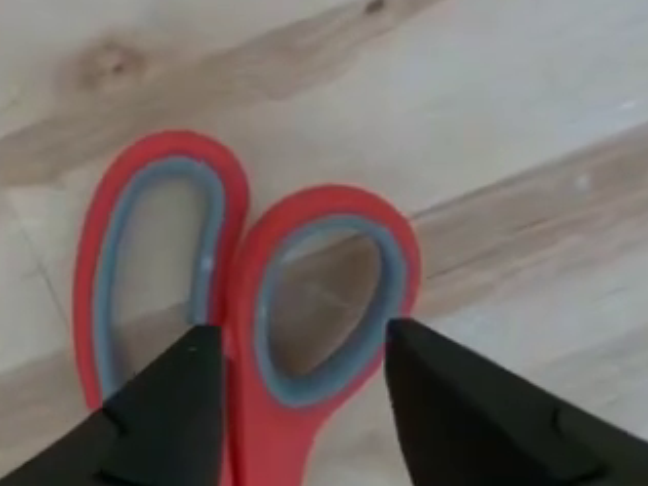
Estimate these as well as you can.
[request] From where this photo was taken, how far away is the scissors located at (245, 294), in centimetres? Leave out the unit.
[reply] 13.6
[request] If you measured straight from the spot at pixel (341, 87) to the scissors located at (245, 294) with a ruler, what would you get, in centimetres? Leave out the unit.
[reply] 4.8
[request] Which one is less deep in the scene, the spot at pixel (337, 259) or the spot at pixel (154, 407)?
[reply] spot at pixel (154, 407)
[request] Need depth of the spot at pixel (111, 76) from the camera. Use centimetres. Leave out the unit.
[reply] 13.2
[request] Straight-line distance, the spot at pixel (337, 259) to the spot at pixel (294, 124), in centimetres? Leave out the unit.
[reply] 3.1
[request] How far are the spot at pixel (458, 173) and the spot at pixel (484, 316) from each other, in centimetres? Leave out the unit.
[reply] 3.5
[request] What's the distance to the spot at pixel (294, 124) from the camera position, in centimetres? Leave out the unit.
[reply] 14.2
